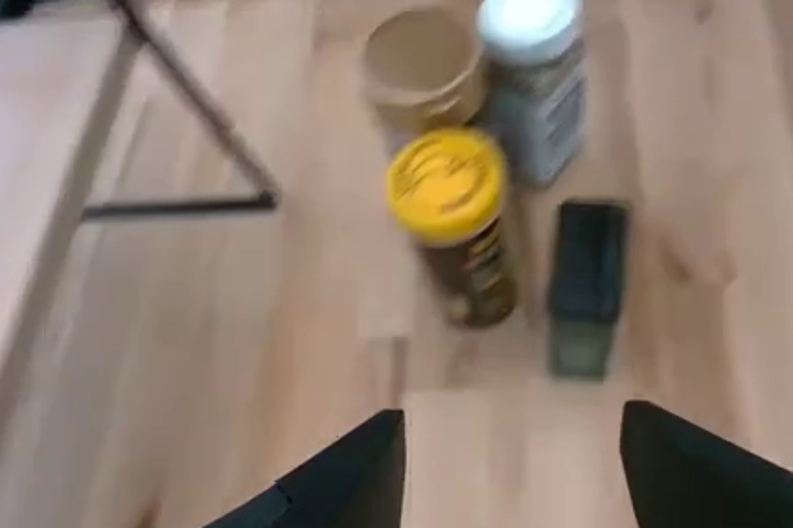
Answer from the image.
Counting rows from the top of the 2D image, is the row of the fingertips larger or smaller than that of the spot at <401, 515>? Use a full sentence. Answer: The row number is smaller for the fingertips.
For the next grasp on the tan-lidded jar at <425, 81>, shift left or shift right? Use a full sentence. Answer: To grasp the tan-lidded jar at <425, 81>, the jaws have to slide left.
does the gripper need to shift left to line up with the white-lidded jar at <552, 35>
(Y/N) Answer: N
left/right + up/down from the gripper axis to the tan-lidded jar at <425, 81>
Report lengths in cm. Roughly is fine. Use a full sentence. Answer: The in-plane displacement from the gripper axis to the tan-lidded jar at <425, 81> amounts to 3cm left and 7cm up.
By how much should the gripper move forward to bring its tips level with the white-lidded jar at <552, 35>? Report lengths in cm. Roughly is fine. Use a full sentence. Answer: The white-lidded jar at <552, 35> lies ahead of the gripper tips, along the gripper axis, by 20cm.
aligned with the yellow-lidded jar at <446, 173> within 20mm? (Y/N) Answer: N
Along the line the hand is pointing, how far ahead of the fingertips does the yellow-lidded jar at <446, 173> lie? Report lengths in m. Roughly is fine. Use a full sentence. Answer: The axial distance from the jaws to the yellow-lidded jar at <446, 173> is 0.15m.
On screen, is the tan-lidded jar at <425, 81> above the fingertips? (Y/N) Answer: Y.
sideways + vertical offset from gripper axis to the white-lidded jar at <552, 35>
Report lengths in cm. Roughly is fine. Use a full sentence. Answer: To center the white-lidded jar at <552, 35> on the tool axis, the gripper moves 3cm right and 9cm up.
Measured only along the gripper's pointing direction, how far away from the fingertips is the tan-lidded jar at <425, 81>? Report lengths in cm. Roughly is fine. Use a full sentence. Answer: The forward distance from the fingertips along the tool axis to the tan-lidded jar at <425, 81> is 19cm.
